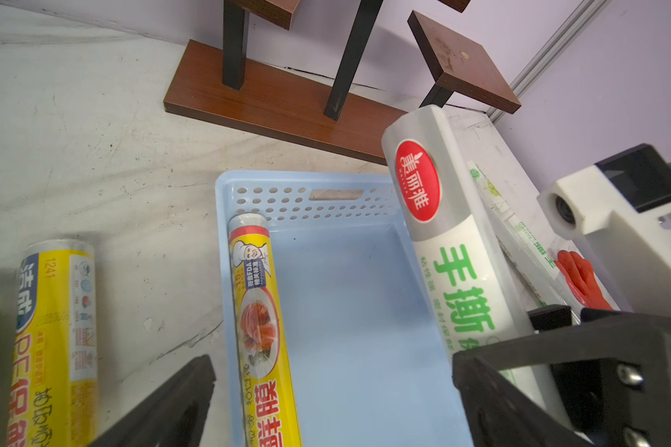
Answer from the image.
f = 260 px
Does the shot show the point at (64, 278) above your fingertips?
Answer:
yes
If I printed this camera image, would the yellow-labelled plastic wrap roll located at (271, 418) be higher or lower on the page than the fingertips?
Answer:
lower
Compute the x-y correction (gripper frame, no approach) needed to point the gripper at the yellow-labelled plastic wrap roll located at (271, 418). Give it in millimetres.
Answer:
left 52, then down 119
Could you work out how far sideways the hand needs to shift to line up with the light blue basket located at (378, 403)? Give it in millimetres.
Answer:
right 38
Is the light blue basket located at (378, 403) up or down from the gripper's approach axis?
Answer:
down
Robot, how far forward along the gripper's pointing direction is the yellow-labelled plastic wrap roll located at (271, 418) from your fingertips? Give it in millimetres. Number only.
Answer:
49
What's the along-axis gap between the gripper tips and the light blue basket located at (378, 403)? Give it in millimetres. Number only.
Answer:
94
